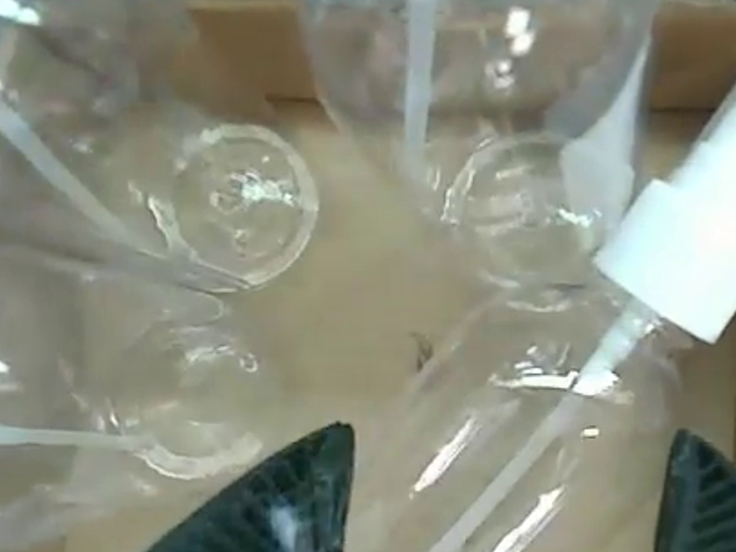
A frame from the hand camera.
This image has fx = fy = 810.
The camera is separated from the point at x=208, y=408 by 7.0 in.
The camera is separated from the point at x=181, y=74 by 6.8 in.
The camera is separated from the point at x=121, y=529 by 7.0 in.
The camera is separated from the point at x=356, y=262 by 6.9 in.
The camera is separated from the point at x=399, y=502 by 6.6 in.
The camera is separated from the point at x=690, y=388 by 6.2 in.
